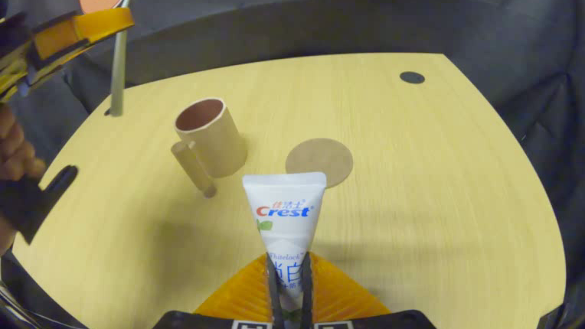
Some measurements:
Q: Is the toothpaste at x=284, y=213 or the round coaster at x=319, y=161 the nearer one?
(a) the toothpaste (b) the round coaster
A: (a) the toothpaste
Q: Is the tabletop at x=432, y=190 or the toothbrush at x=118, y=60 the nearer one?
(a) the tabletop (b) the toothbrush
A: (b) the toothbrush
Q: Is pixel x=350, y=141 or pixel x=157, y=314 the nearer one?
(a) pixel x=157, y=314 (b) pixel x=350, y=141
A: (a) pixel x=157, y=314
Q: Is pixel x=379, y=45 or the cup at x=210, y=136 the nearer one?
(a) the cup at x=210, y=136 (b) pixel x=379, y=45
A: (a) the cup at x=210, y=136
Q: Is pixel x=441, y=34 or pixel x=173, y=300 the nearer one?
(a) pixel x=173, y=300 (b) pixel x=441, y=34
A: (a) pixel x=173, y=300
